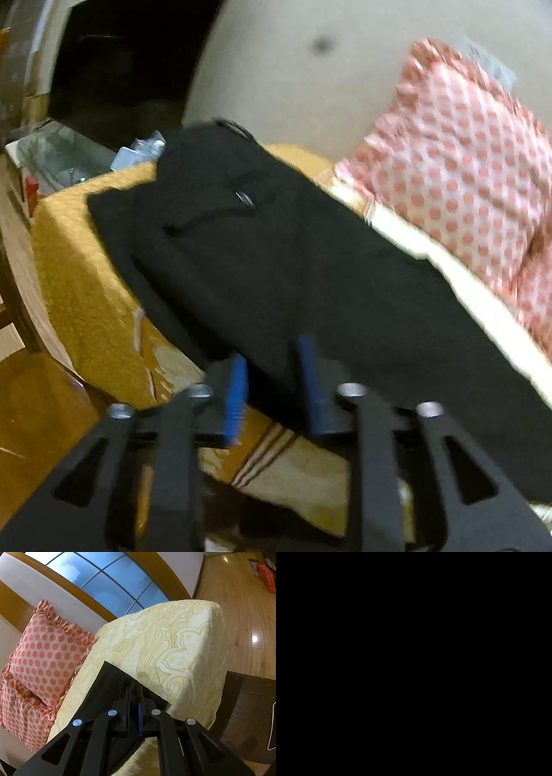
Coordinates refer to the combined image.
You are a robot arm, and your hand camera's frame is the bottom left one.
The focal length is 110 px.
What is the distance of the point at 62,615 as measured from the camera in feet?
1.607

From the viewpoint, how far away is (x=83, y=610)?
0.565 metres

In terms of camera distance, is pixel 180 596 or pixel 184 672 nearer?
pixel 184 672

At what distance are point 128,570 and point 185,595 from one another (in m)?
0.786

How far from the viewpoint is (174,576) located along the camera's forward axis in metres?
1.000

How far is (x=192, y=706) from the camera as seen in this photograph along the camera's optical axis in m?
0.116

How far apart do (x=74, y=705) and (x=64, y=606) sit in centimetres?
54.8

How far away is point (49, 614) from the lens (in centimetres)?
40.9

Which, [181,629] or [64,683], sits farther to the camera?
[64,683]

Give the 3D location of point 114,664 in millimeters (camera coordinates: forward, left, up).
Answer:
(218, 45, -1)

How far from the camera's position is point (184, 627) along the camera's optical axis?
13.9 cm

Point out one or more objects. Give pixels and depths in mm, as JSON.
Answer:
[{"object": "bed", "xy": [180, 637], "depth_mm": 136}]

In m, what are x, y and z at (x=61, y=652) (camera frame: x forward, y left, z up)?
(0.387, 0.308, 0.047)

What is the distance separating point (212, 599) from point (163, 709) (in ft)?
5.532

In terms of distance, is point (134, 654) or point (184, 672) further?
point (134, 654)

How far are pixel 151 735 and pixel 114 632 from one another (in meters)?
0.308

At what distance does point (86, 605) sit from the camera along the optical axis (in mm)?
567

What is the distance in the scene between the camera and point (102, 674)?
0.204m
